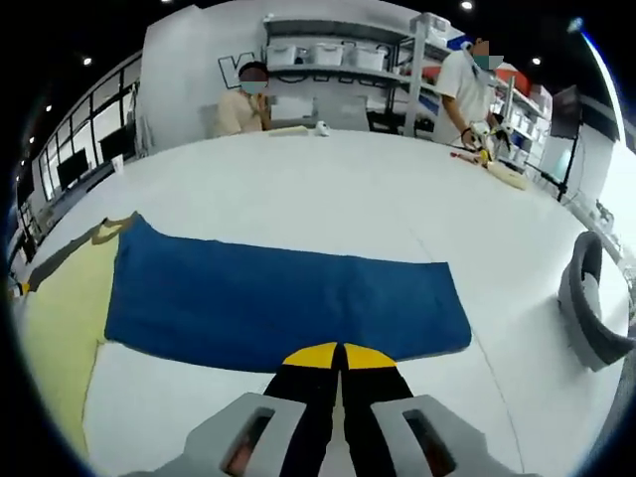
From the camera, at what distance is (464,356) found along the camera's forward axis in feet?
0.39

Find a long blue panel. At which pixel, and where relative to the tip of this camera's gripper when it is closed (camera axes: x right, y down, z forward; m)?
(277, 303), offset (-0.050, -0.016, 0.023)

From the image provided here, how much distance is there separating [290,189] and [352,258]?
172mm

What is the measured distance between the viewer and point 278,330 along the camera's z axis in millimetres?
133

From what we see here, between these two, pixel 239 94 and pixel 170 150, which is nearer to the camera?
pixel 170 150

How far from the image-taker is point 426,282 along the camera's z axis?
0.17m

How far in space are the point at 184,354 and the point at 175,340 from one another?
14 mm

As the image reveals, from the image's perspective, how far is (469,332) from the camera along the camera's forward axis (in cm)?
13.1

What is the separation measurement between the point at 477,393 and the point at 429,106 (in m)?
2.97

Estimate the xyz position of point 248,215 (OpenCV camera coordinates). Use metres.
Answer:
(-0.101, -0.045, 0.247)

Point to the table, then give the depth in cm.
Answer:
(348,189), 31.5 cm

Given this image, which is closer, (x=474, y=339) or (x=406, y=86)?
(x=474, y=339)

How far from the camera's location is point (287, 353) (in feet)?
0.40

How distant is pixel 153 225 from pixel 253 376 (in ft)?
0.88

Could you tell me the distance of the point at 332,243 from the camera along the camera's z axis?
210 mm

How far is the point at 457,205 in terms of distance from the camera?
12.19 inches

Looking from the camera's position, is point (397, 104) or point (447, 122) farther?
point (397, 104)

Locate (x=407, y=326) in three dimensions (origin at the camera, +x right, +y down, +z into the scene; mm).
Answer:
(56, 54, 139)

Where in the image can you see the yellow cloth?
(61, 318)

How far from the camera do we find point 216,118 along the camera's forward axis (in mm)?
1089
